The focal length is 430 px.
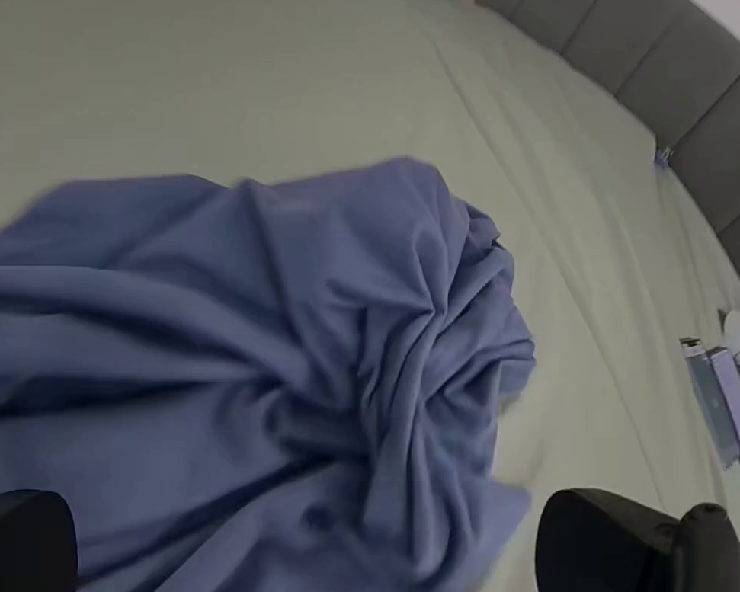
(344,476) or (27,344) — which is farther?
(344,476)

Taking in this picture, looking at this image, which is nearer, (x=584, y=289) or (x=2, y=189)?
(x=2, y=189)

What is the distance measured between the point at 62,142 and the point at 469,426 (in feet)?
0.971

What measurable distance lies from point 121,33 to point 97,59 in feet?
0.185

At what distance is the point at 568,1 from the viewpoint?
72.2 cm

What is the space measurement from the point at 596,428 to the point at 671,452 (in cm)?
11.4

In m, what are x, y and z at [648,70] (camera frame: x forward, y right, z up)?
(0.633, 0.532, 0.405)

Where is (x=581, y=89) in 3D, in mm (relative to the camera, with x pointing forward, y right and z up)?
(690, 401, 373)

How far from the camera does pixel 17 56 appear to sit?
24.2 centimetres

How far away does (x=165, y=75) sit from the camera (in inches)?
11.60

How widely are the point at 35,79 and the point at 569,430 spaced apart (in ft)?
1.545

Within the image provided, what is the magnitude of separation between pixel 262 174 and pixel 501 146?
0.919 ft

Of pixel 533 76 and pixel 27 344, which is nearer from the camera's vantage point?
pixel 27 344

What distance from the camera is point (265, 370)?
7.07 inches

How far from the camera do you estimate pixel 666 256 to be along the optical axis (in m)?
0.493

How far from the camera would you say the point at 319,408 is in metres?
0.190

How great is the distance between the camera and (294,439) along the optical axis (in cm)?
17.5

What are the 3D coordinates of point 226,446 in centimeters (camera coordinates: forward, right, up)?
(15.9, -5.5, -6.0)

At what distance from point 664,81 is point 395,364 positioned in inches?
31.28

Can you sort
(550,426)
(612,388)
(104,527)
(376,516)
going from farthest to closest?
(612,388) > (550,426) > (376,516) > (104,527)

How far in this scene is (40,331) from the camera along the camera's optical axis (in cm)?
13.3

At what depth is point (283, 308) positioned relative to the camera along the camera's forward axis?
189 millimetres

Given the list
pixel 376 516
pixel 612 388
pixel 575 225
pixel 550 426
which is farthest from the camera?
pixel 575 225
